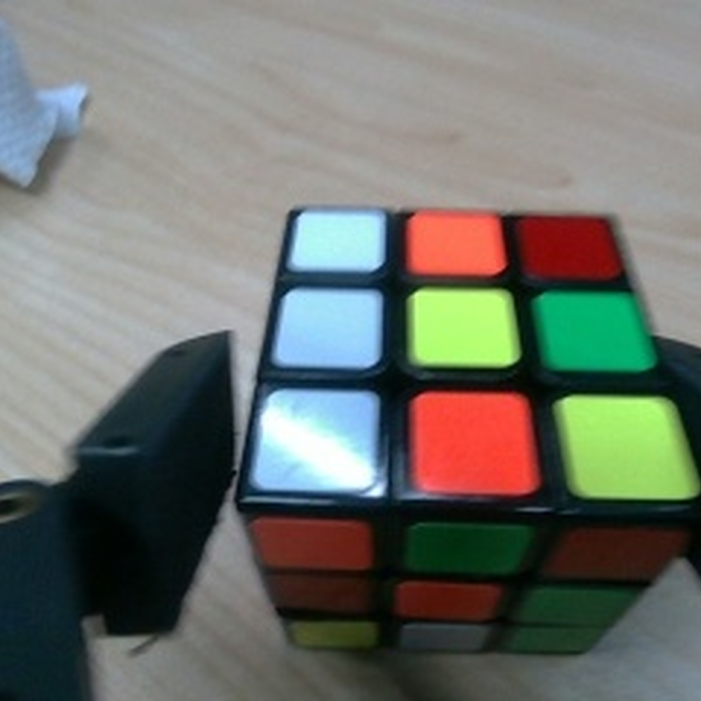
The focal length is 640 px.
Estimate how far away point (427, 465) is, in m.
0.07
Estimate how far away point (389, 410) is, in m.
0.07
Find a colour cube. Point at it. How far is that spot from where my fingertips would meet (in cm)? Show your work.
Where the fingertips would meet: pixel (417, 387), depth ~ 11.2 cm
Colour cube: pixel (468, 492), depth ~ 6.4 cm
Ahead = object depth - fingertip depth = 6.4 - 11.2 = -4.8 cm
Right of the fingertips ~ 0.1 cm
Down from the fingertips ~ 0.8 cm
Total distance = sqrt(ahead**2 + right**2 + down**2) = sqrt((-4.8)**2 + 0.1**2 + 0.8**2) = 4.9 cm
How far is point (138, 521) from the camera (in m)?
0.07
